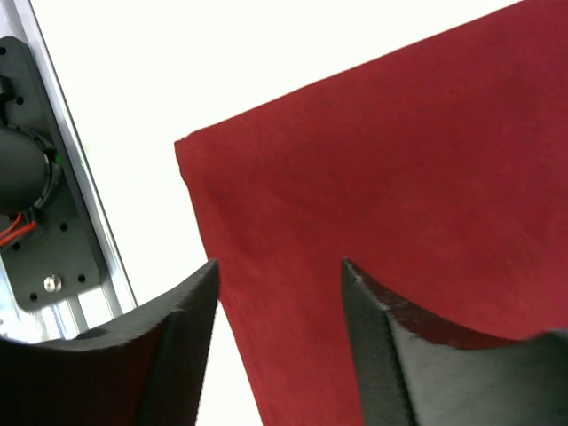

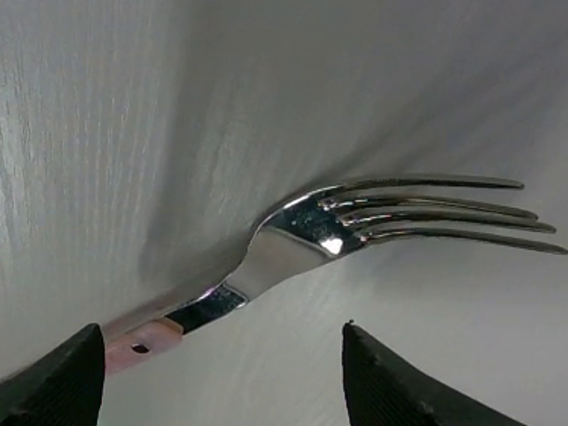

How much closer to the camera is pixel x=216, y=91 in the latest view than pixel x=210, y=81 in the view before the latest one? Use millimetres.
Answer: 139
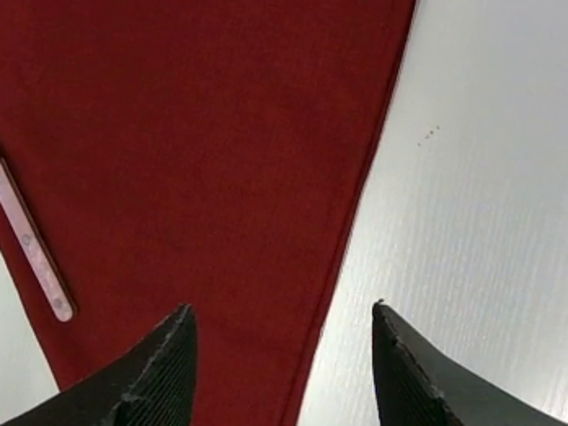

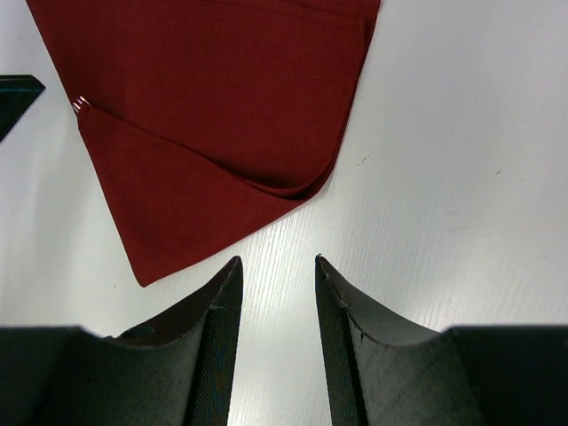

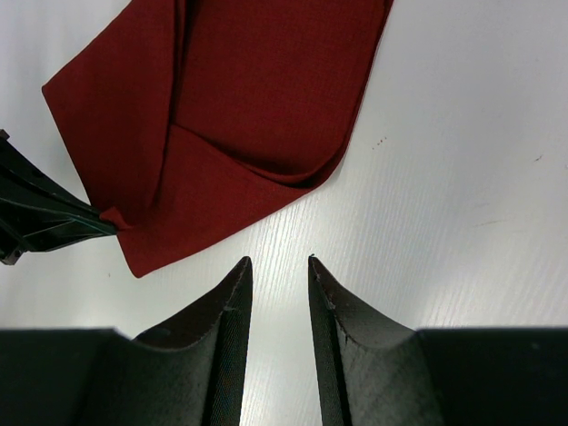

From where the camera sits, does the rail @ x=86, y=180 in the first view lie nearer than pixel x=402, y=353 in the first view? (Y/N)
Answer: N
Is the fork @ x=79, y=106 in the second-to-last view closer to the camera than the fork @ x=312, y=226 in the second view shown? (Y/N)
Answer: N
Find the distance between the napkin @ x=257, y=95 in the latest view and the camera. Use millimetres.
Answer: 304
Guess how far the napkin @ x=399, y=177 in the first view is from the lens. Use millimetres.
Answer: 238
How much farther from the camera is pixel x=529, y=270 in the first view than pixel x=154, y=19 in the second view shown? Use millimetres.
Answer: 130
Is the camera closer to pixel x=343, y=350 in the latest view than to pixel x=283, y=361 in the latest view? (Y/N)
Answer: Y
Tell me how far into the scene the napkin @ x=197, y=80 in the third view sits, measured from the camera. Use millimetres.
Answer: 361
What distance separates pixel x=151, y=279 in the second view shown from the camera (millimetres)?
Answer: 164
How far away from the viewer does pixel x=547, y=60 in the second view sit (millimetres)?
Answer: 108
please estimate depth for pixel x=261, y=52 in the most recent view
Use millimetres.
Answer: 296
